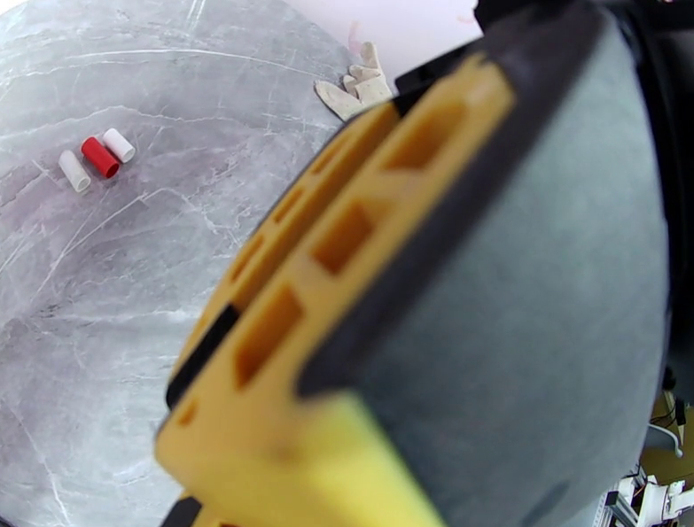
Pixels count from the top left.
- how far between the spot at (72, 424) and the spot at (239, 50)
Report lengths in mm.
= 412
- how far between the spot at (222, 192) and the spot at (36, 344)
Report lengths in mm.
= 195
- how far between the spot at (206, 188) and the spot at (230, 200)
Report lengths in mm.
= 23
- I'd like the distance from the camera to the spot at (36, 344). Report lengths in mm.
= 174
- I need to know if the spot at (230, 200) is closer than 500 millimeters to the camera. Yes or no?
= Yes.
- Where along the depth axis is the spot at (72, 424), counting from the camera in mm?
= 169
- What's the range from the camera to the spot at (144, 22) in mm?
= 314
